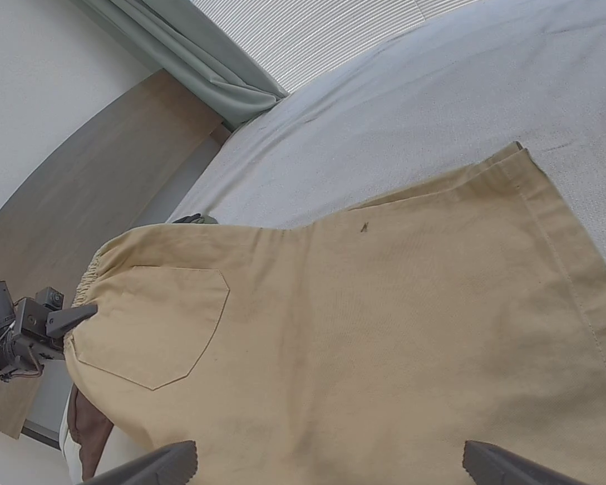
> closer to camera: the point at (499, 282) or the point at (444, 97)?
The point at (499, 282).
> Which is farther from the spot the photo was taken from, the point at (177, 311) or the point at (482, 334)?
The point at (177, 311).
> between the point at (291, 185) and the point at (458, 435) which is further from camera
The point at (291, 185).
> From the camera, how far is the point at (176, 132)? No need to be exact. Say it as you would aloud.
One thousand two hundred five millimetres.
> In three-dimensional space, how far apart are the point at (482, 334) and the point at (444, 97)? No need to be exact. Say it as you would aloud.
Three hundred sixteen millimetres.
